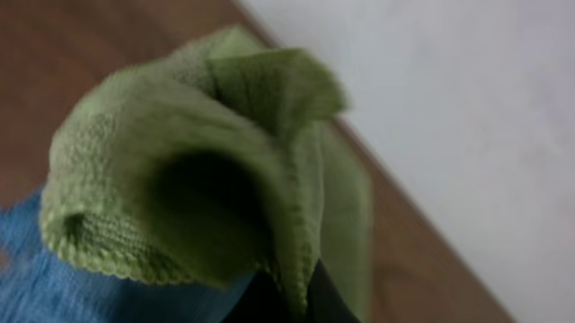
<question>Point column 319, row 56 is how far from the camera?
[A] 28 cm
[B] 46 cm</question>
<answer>[A] 28 cm</answer>
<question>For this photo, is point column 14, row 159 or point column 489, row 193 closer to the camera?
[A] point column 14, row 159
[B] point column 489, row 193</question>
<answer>[A] point column 14, row 159</answer>
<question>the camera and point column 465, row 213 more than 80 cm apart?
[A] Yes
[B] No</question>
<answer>[B] No</answer>
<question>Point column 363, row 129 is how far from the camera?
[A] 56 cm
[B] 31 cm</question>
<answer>[B] 31 cm</answer>
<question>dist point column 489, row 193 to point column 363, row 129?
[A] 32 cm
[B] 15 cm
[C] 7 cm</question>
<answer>[B] 15 cm</answer>
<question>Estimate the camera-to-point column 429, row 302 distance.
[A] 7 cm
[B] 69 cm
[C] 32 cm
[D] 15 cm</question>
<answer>[C] 32 cm</answer>
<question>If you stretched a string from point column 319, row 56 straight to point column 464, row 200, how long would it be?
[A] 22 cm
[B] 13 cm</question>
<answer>[A] 22 cm</answer>
